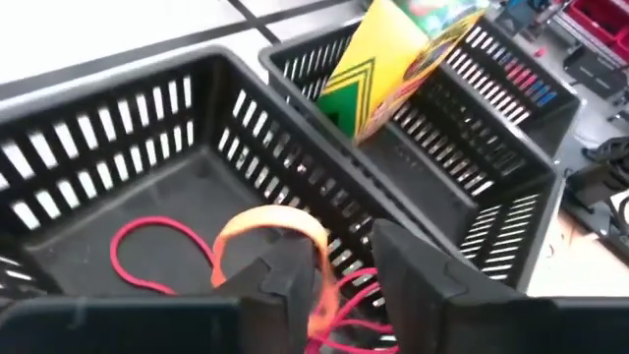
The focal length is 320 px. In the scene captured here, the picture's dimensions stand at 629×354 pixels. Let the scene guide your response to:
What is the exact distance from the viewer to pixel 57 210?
0.401 ft

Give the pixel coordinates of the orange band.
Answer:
[267, 228]

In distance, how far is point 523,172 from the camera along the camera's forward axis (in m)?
0.195

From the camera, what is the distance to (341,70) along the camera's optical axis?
0.477ft

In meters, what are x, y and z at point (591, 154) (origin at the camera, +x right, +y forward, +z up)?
(0.474, 0.544, 0.043)

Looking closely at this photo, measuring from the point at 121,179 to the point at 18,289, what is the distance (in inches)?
2.24

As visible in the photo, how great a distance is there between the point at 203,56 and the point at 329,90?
2.32 inches

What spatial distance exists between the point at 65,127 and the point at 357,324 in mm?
141

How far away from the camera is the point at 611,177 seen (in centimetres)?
47.0

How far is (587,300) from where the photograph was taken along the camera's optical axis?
3.5 cm

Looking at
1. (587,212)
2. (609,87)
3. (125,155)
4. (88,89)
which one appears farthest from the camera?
(609,87)

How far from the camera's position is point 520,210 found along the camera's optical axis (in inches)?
7.10

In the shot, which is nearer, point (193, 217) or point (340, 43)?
point (193, 217)

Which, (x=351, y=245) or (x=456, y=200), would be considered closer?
(x=351, y=245)

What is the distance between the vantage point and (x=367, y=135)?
0.202m

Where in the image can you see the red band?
(119, 239)

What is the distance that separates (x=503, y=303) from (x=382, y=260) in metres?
0.051

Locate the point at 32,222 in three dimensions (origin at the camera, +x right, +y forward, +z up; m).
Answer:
(-0.105, 0.116, -0.016)

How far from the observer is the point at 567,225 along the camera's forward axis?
1.665 feet
